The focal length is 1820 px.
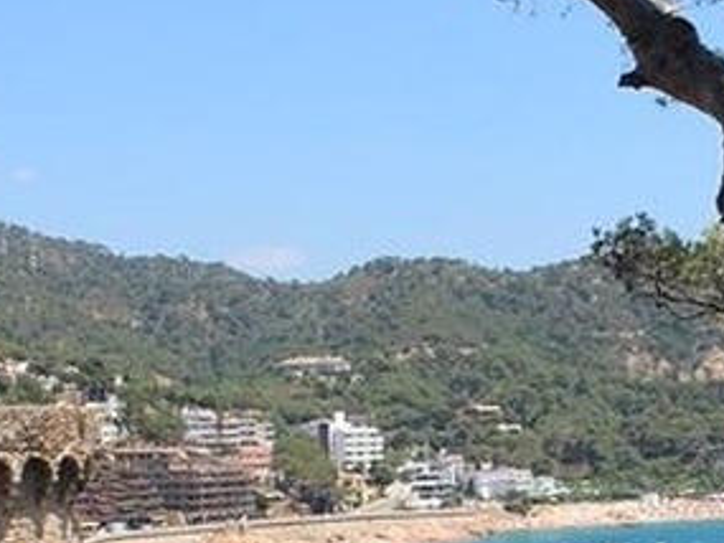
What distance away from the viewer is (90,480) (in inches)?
754

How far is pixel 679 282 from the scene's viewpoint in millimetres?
12552

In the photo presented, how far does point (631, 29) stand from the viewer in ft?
25.2

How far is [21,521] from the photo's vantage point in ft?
58.8

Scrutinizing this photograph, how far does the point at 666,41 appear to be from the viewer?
24.6ft

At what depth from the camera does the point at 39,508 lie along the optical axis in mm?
18107

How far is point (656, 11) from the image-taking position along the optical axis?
7631 mm

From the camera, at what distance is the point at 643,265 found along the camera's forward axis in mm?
12622

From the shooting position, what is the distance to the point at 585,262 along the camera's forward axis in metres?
13.1
